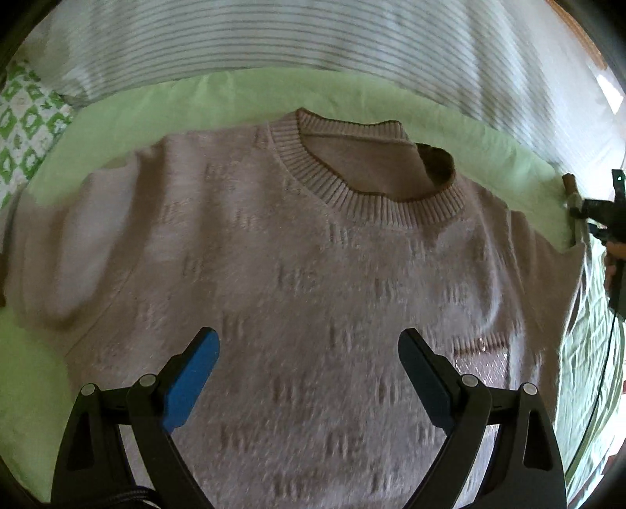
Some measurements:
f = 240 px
**How far would I have to move to get from the beige knit sweater at pixel 297,274 to the green bedsheet at pixel 219,98 in a straight line?
[1] 100 mm
[2] 50 mm
[3] 198 mm
[4] 25 mm**
[3] 198 mm

**What's the distance from my viewpoint to the green bedsheet at pixel 219,98?
[1] 288 mm
[2] 420 mm
[3] 197 mm
[4] 135 mm**
[3] 197 mm

**how far away is the surface at 371,351 from the surface at 302,95
[1] 446 mm
[2] 247 mm**
[2] 247 mm

**Estimate the distance between the camera and the beige knit sweater at pixel 297,274.
[1] 171 mm
[2] 103 mm**
[1] 171 mm

**What is the depth value of the surface at 233,338?
[1] 87 mm
[2] 150 mm**
[2] 150 mm

**Which of the surface at 209,350 and the surface at 220,211 is at the greater distance from the camera?
[1] the surface at 209,350
[2] the surface at 220,211**
[2] the surface at 220,211

